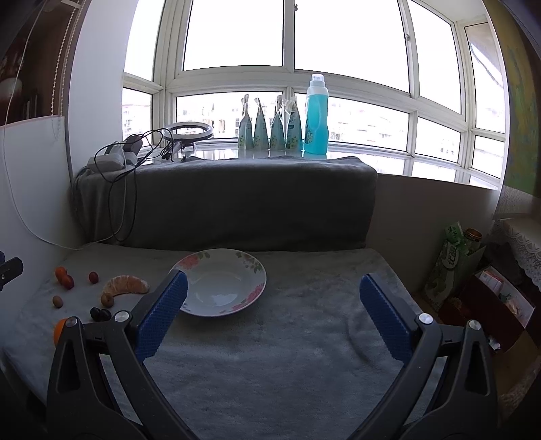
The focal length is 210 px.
Checking: how far is pixel (288, 246) from my camera right now (cm)? Answer in JSON.
=> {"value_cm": 49.0}
Can you measure pixel (419, 226) to the glossy ceramic plate seen at (252, 271) (cm)? Answer in JSON.
=> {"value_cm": 51.1}
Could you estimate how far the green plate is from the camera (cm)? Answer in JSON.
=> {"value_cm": null}
